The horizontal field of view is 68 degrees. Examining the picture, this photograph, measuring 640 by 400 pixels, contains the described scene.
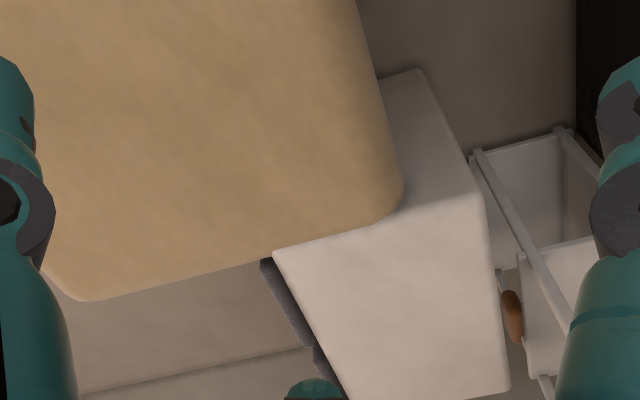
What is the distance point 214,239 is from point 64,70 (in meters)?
0.427

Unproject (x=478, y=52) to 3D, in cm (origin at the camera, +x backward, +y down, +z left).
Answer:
(-150.1, -46.5, -50.0)

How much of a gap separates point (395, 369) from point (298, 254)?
0.516 meters

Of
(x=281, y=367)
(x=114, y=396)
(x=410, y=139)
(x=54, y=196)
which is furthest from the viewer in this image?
(x=114, y=396)

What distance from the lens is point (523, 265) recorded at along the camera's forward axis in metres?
1.304

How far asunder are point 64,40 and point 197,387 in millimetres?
2061

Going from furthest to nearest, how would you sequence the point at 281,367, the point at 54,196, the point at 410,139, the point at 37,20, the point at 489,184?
the point at 281,367
the point at 489,184
the point at 410,139
the point at 54,196
the point at 37,20

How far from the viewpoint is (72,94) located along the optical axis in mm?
815

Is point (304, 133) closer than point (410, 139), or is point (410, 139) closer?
point (304, 133)

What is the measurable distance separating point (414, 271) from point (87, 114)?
2.446 ft

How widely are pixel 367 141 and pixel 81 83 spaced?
0.508 meters

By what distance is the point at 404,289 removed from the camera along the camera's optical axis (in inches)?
44.46

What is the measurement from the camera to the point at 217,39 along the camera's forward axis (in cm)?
76.3

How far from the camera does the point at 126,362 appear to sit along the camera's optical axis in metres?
2.456

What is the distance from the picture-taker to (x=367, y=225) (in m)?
1.015

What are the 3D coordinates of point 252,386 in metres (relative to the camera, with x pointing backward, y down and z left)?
(-2.317, 0.907, 0.328)

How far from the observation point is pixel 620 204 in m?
0.073

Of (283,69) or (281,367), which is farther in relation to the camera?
(281,367)

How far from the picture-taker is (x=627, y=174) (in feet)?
0.250

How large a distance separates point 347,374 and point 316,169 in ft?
2.285

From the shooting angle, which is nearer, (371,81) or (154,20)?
(154,20)

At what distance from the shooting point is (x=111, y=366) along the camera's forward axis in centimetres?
247.5

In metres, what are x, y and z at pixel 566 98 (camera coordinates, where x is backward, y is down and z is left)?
(-1.603, -0.342, -0.830)
